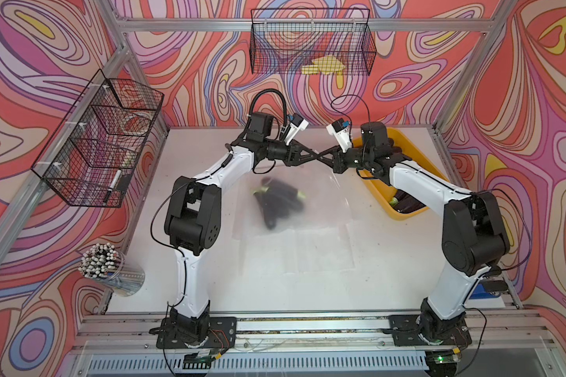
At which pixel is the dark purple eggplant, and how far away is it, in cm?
(269, 198), 95.7 cm
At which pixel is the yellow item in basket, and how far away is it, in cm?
(325, 65), 92.8 cm
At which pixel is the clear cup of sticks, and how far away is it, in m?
(104, 262), 0.695 m
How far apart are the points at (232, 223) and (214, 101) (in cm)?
50.5
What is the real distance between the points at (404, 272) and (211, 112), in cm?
92.8
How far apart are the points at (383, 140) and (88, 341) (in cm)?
91.4
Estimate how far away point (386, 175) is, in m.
0.683
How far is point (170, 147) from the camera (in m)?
1.213
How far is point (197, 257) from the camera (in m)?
0.564
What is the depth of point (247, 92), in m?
1.135
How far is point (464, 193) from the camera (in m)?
0.529
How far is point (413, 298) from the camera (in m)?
0.816
